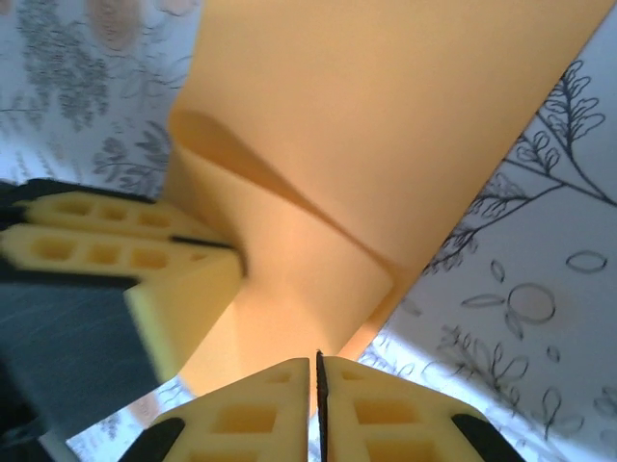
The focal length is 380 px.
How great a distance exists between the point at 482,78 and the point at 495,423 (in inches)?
3.19

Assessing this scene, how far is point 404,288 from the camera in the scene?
3.86 inches

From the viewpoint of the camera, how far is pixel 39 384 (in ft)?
0.312

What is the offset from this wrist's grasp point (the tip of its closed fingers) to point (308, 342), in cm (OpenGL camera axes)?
(-0.2, 0.0, -2.7)

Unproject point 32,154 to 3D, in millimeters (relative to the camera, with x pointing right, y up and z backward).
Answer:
(-162, 44, -216)

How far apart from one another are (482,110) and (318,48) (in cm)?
4.4

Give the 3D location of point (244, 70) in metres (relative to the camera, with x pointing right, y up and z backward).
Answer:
(-0.020, 0.048, -0.112)

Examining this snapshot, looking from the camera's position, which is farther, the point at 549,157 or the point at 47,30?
the point at 47,30

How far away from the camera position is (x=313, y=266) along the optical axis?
11.1cm

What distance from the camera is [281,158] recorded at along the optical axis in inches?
4.37

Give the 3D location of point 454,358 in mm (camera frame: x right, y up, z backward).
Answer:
(36, -32, -94)

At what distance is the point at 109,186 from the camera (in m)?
0.173

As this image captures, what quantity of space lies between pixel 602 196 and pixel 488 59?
0.114 ft

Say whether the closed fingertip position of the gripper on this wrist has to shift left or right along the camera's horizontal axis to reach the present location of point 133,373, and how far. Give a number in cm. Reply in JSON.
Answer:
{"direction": "left", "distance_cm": 5.0}

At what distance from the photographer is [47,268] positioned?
88mm

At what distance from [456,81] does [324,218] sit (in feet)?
0.156

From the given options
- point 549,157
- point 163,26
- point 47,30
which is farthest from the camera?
point 47,30

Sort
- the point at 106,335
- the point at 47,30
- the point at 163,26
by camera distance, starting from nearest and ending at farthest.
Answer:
the point at 106,335 → the point at 163,26 → the point at 47,30

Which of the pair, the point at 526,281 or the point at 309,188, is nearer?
the point at 526,281

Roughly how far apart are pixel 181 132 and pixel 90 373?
81mm

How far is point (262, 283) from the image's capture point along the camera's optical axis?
0.123 metres

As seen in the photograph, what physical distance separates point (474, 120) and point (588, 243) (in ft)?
0.109

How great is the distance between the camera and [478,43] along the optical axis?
7.6 cm

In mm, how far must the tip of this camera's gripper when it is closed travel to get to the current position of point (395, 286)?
30

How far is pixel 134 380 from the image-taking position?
104 mm

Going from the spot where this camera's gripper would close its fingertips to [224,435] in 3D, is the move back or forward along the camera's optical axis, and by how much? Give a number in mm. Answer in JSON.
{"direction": "back", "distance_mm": 34}
